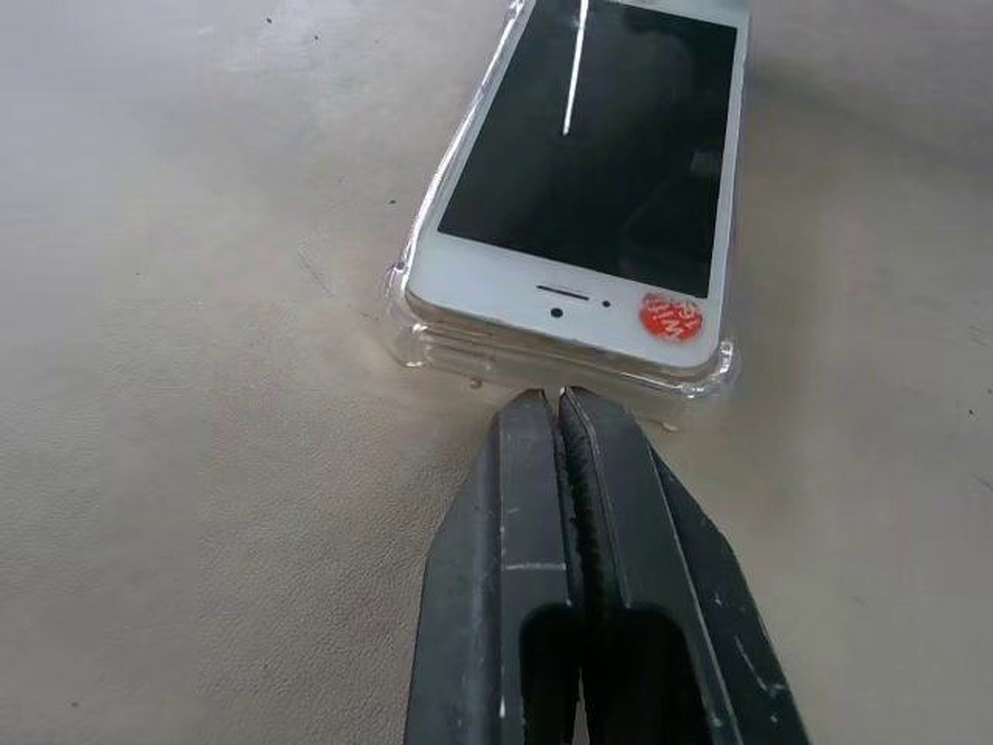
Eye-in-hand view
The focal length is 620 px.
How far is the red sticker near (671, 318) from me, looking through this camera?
10.6 centimetres

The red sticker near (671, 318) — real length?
1.1 centimetres

